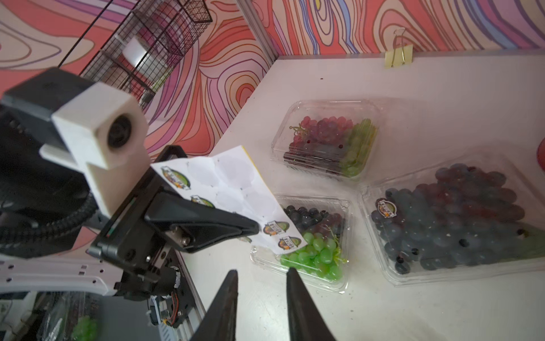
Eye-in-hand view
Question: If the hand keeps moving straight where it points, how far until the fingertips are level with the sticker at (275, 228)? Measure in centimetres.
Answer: Still 5.0 centimeters.

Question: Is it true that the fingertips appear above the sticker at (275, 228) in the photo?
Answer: No.

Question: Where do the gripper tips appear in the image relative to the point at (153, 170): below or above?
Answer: The gripper tips appear below the point at (153, 170) in the image.

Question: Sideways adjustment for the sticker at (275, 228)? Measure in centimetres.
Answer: Roughly 0.8 centimeters to the right for the sticker at (275, 228).

